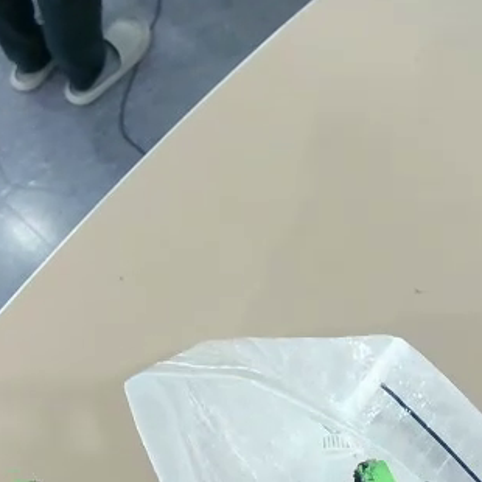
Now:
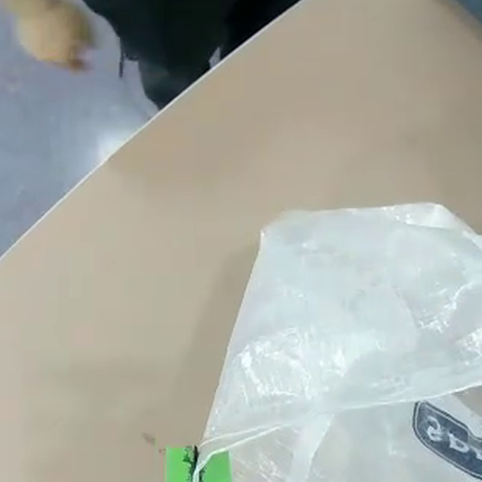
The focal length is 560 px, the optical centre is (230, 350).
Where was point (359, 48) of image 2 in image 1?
[163, 266]
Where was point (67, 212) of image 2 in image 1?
out of view
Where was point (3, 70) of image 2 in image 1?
out of view
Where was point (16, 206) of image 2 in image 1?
out of view
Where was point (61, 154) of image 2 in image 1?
out of view
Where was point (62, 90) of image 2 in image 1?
out of view
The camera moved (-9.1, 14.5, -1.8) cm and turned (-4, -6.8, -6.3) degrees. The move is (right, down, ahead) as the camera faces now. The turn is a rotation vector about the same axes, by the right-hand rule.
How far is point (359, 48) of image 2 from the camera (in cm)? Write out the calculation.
In image 1: (163, 266)
Lens distortion: too large to triangulate
Depth by eye ≈ 37.4 cm
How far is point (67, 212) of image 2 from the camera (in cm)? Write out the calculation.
In image 1: out of view, so can't triangulate
Depth by eye ≈ 38.1 cm
